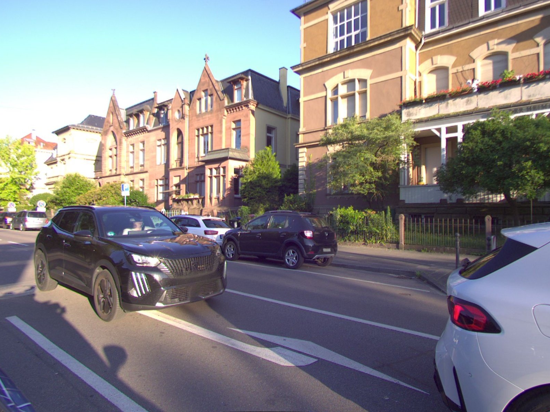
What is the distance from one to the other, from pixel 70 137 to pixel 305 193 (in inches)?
1725

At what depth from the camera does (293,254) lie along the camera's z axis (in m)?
9.54

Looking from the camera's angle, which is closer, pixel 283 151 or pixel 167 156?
pixel 283 151

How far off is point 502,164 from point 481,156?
866 mm

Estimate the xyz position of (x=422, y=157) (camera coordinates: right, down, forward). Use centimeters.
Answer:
(804, -256, 1879)

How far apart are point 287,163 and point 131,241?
26766 mm

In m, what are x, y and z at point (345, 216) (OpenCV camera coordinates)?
(3.13, 0.45, 15.18)

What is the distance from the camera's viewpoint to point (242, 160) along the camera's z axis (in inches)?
1051

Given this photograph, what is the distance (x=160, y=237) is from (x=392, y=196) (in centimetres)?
1552

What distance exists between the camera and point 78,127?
50627 mm

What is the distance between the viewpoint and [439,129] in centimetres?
1713

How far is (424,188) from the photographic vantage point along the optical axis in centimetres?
1691

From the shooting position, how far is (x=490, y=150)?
12219 millimetres

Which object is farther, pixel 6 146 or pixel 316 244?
pixel 6 146

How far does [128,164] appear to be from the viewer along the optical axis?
39.8 meters

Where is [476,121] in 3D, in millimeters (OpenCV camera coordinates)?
(7689, -3117, 13215)

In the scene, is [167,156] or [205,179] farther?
[167,156]

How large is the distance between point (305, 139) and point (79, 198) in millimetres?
24038

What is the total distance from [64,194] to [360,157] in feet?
110

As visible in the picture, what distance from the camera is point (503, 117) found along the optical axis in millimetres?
12577

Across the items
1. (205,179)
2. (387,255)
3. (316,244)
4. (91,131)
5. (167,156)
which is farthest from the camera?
(91,131)

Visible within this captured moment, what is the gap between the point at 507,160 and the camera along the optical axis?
11.3 meters

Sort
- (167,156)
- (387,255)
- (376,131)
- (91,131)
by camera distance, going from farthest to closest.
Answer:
(91,131) > (167,156) > (376,131) > (387,255)
